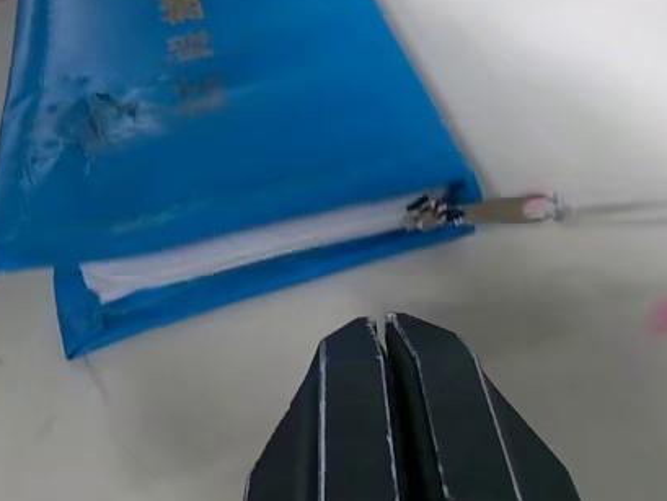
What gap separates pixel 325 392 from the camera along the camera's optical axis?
0.07 metres

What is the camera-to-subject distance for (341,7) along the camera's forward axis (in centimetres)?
15.6

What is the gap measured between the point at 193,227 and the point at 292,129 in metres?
0.03

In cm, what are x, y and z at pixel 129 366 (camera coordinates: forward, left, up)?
(12.5, 4.0, -2.3)

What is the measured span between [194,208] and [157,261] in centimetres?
1.1

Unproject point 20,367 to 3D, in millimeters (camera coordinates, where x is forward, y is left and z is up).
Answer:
(127, 63, -24)

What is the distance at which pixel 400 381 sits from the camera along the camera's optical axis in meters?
0.08

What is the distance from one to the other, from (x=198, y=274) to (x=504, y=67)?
0.312 feet

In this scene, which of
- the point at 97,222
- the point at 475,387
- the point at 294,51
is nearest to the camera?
the point at 475,387

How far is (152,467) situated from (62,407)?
0.077 feet

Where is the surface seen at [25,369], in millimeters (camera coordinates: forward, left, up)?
(127, 62, -24)

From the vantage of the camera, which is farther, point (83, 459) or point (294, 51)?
point (294, 51)

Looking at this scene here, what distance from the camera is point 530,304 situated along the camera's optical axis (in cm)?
12.2

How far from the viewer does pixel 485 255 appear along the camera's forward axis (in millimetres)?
130

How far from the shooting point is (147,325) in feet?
0.39

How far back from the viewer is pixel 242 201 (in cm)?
11.4

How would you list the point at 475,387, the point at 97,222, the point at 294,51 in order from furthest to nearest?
the point at 294,51 → the point at 97,222 → the point at 475,387

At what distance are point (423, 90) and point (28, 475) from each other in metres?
0.10

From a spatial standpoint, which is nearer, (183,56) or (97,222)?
(97,222)

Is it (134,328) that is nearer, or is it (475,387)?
(475,387)

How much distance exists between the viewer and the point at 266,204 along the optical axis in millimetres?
114

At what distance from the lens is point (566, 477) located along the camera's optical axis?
64 millimetres
